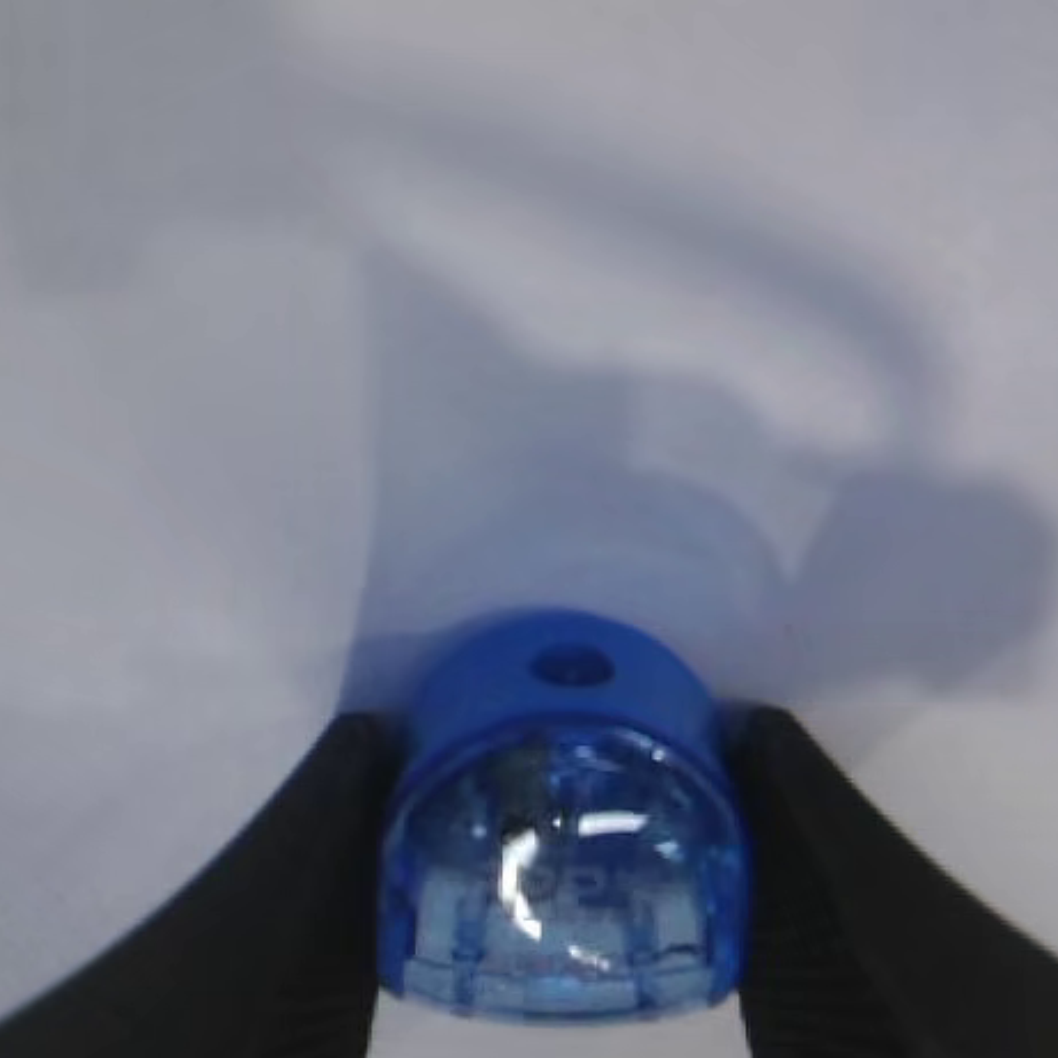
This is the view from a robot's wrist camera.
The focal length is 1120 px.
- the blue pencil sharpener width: 3.1 centimetres.
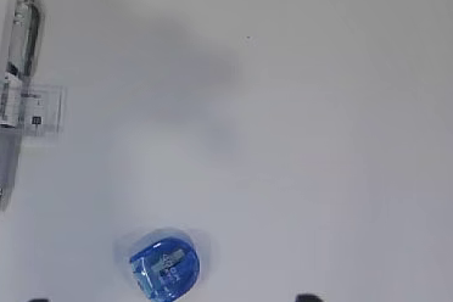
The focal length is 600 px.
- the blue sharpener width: 4.1 centimetres.
